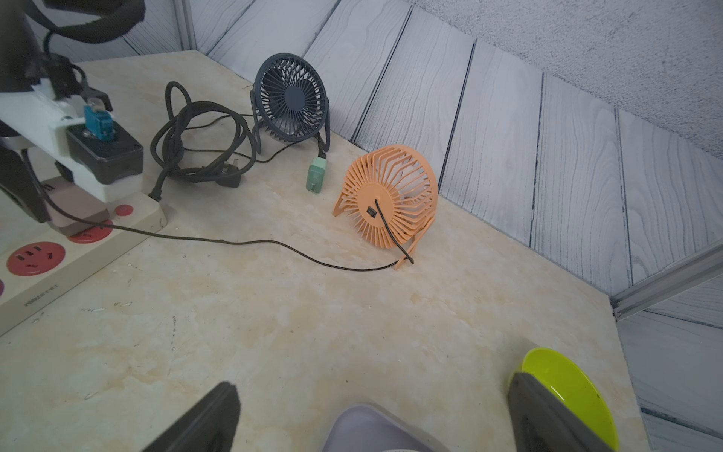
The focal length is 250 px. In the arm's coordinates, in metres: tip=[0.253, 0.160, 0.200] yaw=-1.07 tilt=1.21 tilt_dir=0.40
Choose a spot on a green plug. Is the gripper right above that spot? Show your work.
Green plug: pixel (314, 177)
Where the gripper would land: (309, 446)
Gap right in the image ≈ -0.039 m
Gap up in the image ≈ 0.325 m
Image right, in the arm's axes = (cos(yaw), sin(yaw)) = (cos(-1.07), sin(-1.07)) = (0.480, -0.877)
Image up, in the arm's axes = (-sin(yaw), cos(yaw)) = (0.877, 0.480)
Move = gap right × image right + gap up × image up = -0.039 × (0.480, -0.877) + 0.325 × (0.877, 0.480) = (0.266, 0.190) m
New position = tip + move = (0.253, 0.160) + (0.266, 0.190) = (0.519, 0.350) m
Length of the move = √(0.266² + 0.190²) = 0.327 m
Lined up (within 0.02 m)? 0.327 ≥ 0.02, so no
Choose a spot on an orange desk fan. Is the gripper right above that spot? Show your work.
Orange desk fan: pixel (390, 181)
Where the gripper would land: (309, 446)
Gap right in the image ≈ 0.061 m
Gap up in the image ≈ 0.256 m
Image right, in the arm's axes = (cos(yaw), sin(yaw)) = (cos(-1.07), sin(-1.07)) = (0.480, -0.877)
Image up, in the arm's axes = (-sin(yaw), cos(yaw)) = (0.877, 0.480)
Move = gap right × image right + gap up × image up = 0.061 × (0.480, -0.877) + 0.256 × (0.877, 0.480) = (0.254, 0.069) m
New position = tip + move = (0.253, 0.160) + (0.254, 0.069) = (0.507, 0.229) m
Length of the move = √(0.254² + 0.069²) = 0.263 m
Lined up (within 0.02 m)? 0.263 ≥ 0.02, so no
